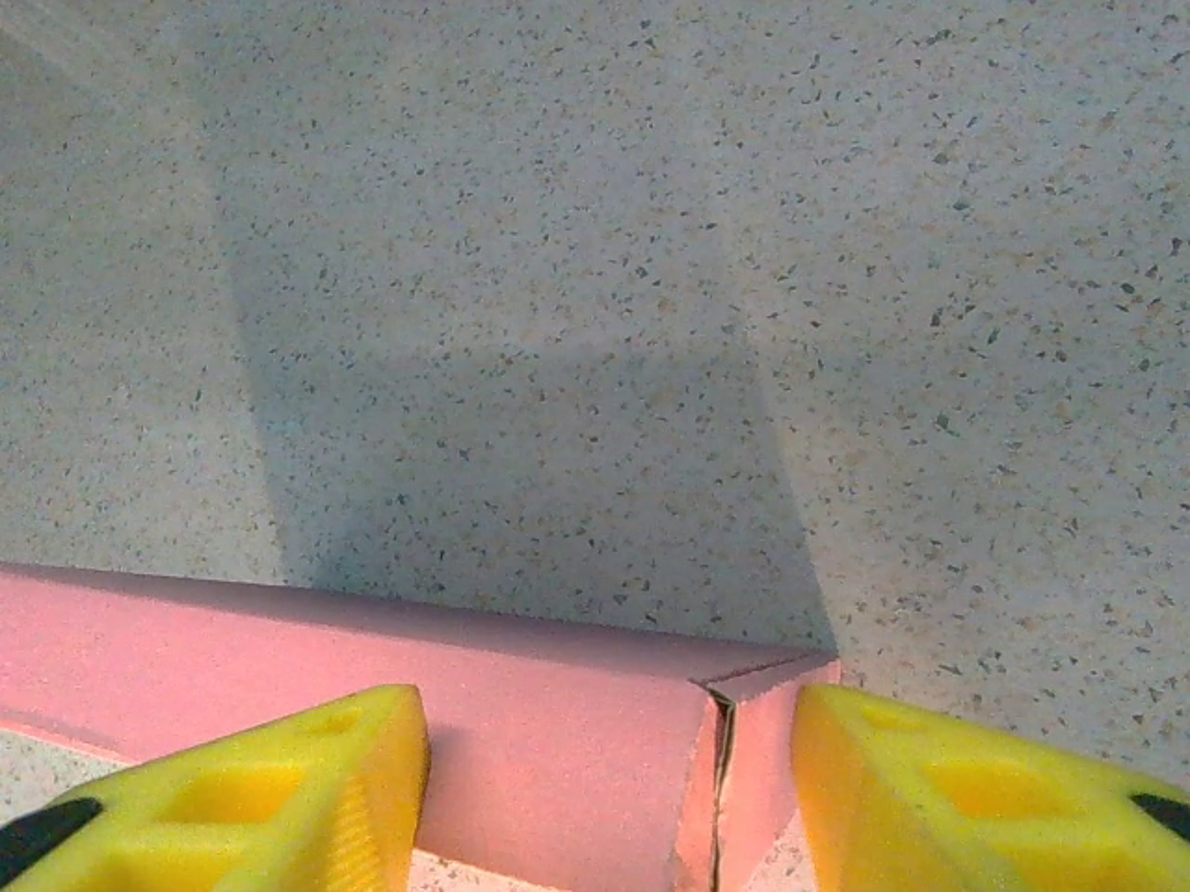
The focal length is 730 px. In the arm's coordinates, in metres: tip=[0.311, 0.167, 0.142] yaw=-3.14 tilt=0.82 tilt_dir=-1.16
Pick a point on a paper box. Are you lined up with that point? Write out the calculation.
Paper box: pixel (540, 716)
Going straight down, the gripper lands at: (608, 723)
Offset right in the picture ≈ -0.007 m
Offset up in the picture ≈ 0.001 m
Picture right, in the arm's axes = (cos(yaw), sin(yaw)) = (cos(-3.14), sin(-3.14)) = (-1.000, -0.002)
Picture up, in the arm's axes = (-sin(yaw), cos(yaw)) = (0.002, -1.000)
Move = offset right * picture right + offset up * picture up = -0.007 * (-1.000, -0.002) + 0.001 * (0.002, -1.000) = (0.007, -0.001) m
Target = tip + move = (0.311, 0.167) + (0.007, -0.001) = (0.318, 0.166) m
Distance to move = sqrt(0.007^2 + (-0.001)^2) = 0.007 m
Lined up (within 0.02 m)? 0.007 < 0.02, so yes
